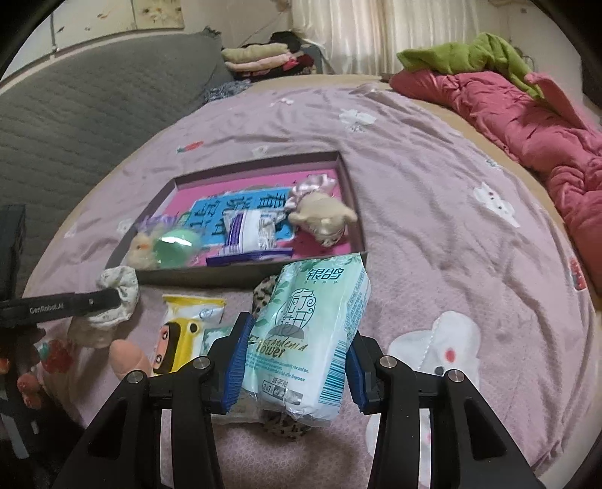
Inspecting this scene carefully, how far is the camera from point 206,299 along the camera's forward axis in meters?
0.200

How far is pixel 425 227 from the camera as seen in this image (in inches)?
9.26

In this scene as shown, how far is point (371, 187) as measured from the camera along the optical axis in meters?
0.290

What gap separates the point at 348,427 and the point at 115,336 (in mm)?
248

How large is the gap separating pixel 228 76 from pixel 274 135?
1438mm

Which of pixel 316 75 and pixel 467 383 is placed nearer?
pixel 467 383

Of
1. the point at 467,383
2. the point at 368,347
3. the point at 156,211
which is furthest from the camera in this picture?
the point at 156,211

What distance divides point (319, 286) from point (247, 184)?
290 millimetres

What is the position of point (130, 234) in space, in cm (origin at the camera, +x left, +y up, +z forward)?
(23.8, 3.3, 26.9)

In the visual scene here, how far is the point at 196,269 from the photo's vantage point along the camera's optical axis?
193mm

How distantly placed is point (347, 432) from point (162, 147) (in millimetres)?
759

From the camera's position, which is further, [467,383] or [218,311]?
[218,311]

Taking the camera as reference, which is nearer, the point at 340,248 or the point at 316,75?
the point at 340,248

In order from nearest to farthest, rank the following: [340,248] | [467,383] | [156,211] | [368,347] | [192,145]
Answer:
[467,383] < [368,347] < [340,248] < [156,211] < [192,145]

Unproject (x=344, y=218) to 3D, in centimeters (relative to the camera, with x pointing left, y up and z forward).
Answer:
(-4.2, 3.5, 20.3)

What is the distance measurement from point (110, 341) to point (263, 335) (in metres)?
0.209

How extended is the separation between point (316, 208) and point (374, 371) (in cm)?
16.3

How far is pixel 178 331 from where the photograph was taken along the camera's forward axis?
176 millimetres

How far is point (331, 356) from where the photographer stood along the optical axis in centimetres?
8.0

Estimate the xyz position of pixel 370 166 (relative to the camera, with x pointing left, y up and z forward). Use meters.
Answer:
(-0.113, 0.140, 0.326)

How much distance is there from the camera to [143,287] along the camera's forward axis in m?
0.220

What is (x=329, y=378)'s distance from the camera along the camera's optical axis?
3.05 inches

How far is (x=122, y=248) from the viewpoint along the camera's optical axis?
0.251m
